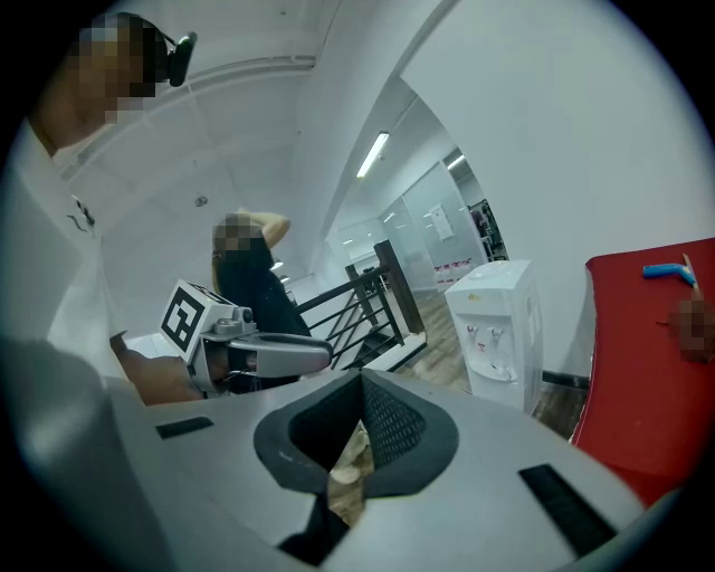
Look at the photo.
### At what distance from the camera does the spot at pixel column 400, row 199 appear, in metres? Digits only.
3.561

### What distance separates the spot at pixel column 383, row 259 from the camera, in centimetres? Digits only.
188.1

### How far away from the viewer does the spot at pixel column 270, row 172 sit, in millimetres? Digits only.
2679

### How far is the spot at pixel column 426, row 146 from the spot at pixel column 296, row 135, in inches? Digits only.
89.8

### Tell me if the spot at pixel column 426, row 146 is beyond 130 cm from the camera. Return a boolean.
true

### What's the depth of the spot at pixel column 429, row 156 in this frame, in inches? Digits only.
99.3

